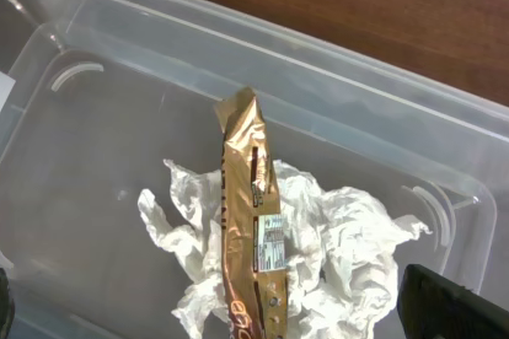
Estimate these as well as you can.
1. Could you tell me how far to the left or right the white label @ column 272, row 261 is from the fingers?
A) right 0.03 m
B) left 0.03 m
A)
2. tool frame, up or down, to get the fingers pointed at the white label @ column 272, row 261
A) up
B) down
B)
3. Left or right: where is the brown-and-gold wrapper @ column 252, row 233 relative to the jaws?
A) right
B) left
A)
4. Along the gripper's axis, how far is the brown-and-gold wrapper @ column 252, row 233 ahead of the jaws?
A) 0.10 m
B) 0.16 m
A)
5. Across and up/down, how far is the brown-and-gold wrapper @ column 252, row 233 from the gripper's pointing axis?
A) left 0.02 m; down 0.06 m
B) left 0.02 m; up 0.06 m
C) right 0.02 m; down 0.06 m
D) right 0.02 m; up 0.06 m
C)
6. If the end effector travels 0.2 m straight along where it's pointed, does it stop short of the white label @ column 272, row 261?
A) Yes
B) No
B)
